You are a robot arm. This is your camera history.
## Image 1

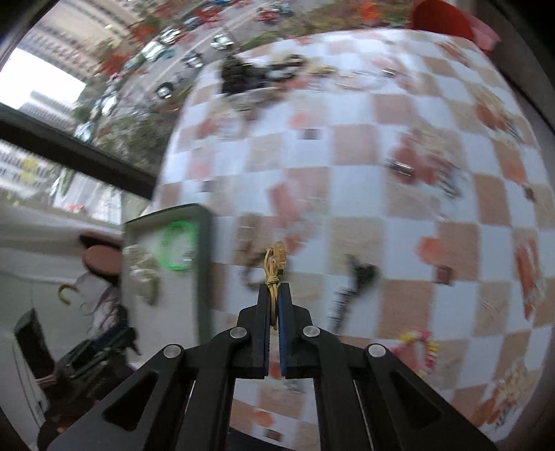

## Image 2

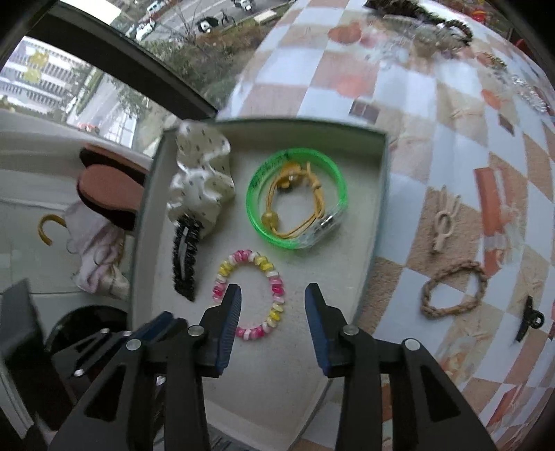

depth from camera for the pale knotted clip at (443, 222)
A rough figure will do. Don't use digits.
Twelve centimetres.

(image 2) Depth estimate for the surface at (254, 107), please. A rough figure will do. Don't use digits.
Nineteen centimetres.

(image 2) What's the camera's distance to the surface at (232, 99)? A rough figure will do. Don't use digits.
Twenty centimetres.

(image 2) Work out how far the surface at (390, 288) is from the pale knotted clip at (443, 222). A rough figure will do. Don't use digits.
Seven centimetres.

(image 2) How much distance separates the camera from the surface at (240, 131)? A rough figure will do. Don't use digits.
Sixteen centimetres.

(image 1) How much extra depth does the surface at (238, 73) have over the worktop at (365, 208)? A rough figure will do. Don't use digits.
Nine centimetres.

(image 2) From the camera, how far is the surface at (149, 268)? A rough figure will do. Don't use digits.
Twenty-one centimetres.

